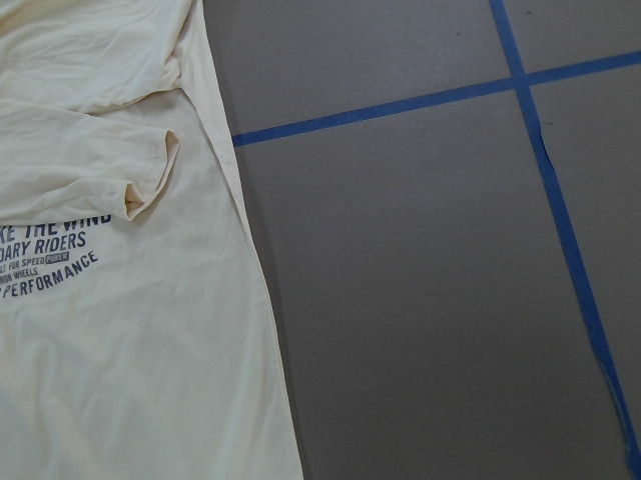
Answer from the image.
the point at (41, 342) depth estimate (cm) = 32.8
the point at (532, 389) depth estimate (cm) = 28.3
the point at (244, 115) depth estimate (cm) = 36.9
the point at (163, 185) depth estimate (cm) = 35.4
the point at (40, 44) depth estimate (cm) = 42.2
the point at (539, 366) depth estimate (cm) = 28.5
